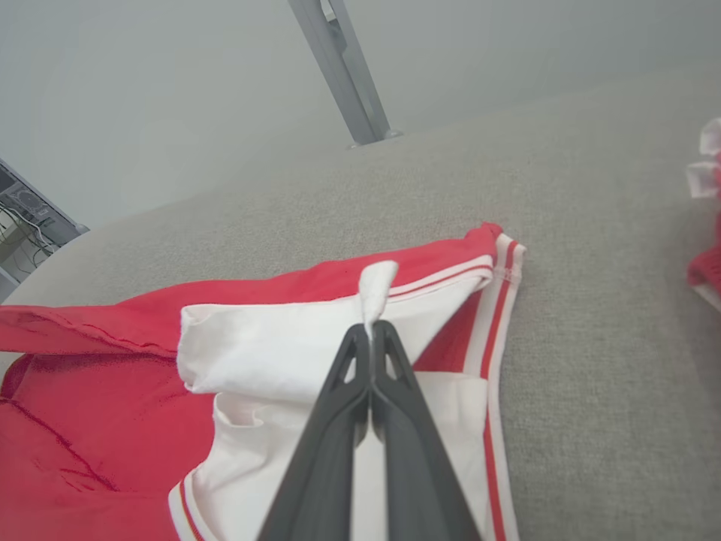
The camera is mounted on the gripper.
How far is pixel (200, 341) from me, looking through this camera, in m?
roughly 0.164 m
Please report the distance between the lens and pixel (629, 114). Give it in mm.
roughly 249 mm
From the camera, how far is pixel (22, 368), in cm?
roughly 31.9 cm
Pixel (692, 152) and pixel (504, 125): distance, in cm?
roughly 13.1 cm
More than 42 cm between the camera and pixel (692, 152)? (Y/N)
N
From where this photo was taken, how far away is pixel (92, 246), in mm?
roughly 563 mm
